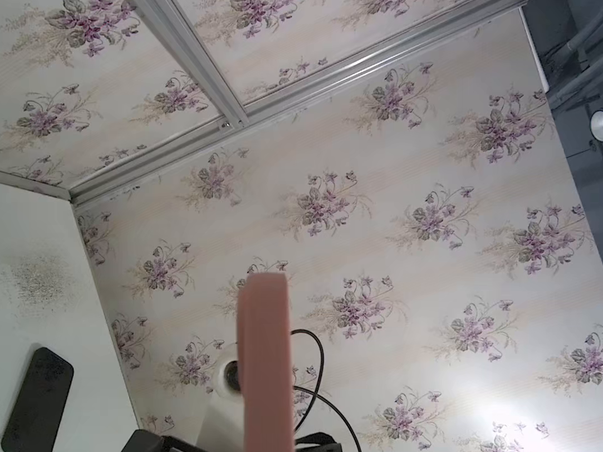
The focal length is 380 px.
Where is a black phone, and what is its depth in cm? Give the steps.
Pixel: (35, 419)
Edges: (17, 397), (62, 414)
Span in pixels = sqrt((62 - 17)^2 + (414 - 397)^2) = 48 px
Real span ≈ 6.7 cm
Distance from the camera = focal length * real span / span in pixels = 380 * 6.7 / 48 = 53.0 cm
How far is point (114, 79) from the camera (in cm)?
57.9
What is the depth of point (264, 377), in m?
0.085
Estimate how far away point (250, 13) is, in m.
0.546
